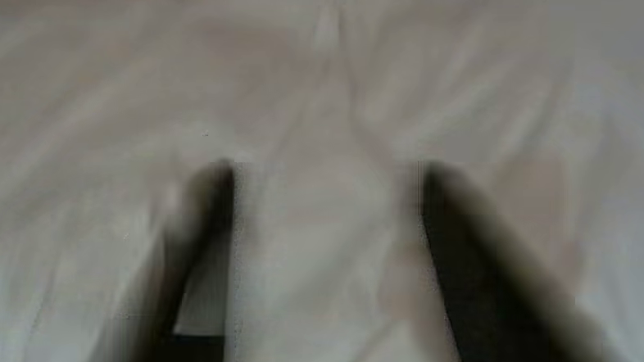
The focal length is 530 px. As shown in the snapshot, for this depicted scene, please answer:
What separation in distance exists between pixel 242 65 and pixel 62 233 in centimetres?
26.8

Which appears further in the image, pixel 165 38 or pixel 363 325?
pixel 165 38

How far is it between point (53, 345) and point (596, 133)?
408mm

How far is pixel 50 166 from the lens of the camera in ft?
1.757

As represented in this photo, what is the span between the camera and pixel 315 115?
521mm

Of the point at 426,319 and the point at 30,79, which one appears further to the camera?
the point at 30,79

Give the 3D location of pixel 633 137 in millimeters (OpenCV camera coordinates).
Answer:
(207, -29, 362)

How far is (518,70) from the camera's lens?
43.2cm

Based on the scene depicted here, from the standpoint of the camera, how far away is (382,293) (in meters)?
0.385

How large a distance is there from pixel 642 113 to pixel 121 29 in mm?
587

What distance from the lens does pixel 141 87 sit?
579mm

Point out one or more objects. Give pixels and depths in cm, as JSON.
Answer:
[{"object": "rumpled duvet", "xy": [287, 64], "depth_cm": 57.1}]

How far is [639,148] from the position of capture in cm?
35.8

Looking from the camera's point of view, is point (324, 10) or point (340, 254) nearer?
point (340, 254)

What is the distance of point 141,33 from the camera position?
0.654 meters

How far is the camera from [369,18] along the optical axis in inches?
22.44

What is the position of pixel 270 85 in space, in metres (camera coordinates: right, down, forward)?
(-0.054, -0.099, 0.552)

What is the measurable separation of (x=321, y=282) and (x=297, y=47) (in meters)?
0.284
